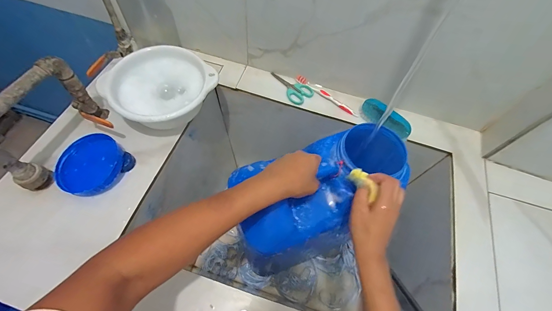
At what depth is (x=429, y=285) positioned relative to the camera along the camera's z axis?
53.0cm

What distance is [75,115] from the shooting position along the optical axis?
0.580 metres

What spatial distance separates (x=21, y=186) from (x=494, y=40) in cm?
88.7

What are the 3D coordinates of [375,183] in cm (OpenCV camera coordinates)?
(15.2, 4.3, 40.3)

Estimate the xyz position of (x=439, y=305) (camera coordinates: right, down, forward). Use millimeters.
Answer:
(298, 274, 483)

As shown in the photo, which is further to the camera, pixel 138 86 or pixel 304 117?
pixel 304 117

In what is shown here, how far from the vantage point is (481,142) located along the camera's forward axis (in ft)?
1.996

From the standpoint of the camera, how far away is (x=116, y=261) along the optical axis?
26.4 cm

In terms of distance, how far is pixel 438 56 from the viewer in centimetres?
51.9

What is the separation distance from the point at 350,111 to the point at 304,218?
302 millimetres

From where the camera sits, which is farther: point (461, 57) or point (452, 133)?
point (452, 133)

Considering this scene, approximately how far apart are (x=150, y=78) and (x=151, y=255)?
415 millimetres

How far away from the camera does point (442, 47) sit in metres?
0.503

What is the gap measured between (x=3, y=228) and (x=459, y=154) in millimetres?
909

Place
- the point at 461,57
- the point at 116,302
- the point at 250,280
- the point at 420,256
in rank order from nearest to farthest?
the point at 116,302
the point at 461,57
the point at 420,256
the point at 250,280

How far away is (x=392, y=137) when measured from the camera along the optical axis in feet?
1.607

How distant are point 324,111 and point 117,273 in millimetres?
512

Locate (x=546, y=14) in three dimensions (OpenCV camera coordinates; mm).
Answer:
(437, -226, 427)

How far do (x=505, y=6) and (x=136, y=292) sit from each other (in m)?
0.663

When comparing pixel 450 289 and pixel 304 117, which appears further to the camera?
pixel 304 117

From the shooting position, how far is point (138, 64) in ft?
1.873

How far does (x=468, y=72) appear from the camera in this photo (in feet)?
1.756

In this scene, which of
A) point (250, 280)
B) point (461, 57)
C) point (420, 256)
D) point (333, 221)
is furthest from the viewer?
point (250, 280)
